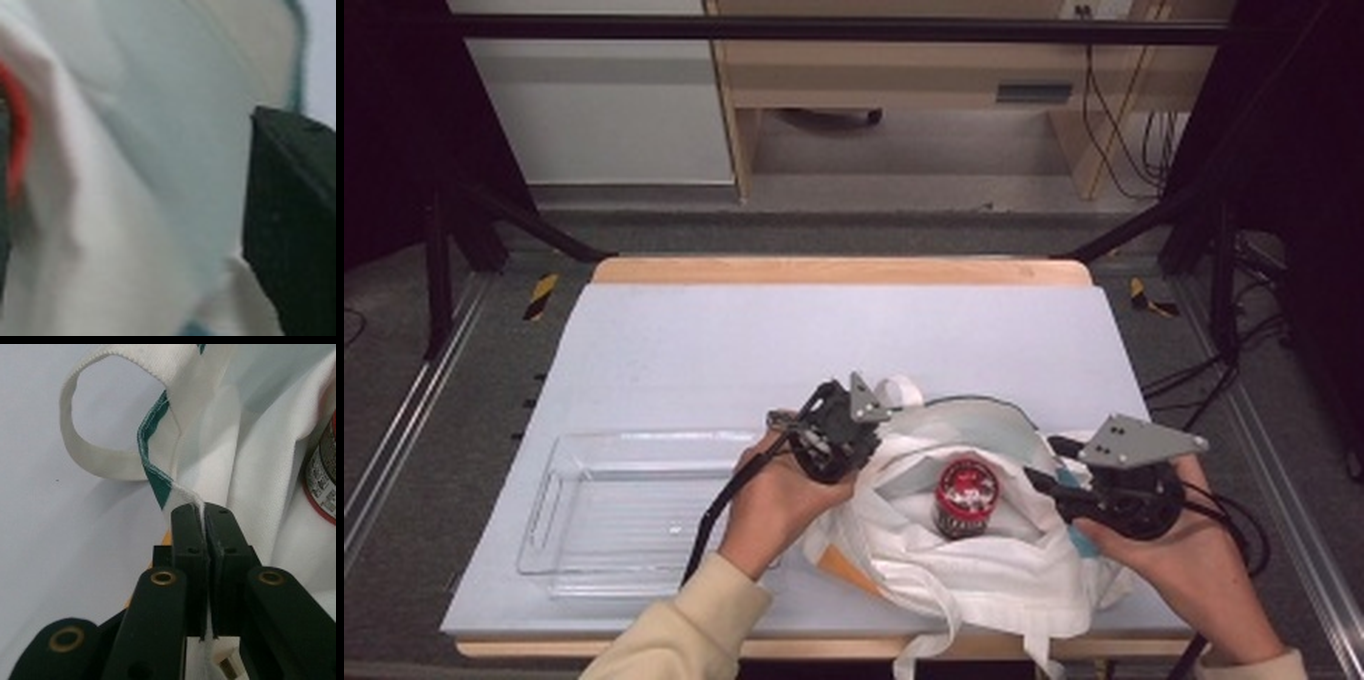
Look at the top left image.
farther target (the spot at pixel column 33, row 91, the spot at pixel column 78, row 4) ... the spot at pixel column 78, row 4
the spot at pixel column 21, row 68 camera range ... 19.4 cm
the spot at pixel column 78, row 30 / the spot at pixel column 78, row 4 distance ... 0.9 cm
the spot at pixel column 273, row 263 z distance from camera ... 9.3 cm
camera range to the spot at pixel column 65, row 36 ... 23.3 cm
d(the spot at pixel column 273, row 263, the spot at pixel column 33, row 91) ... 11.8 cm
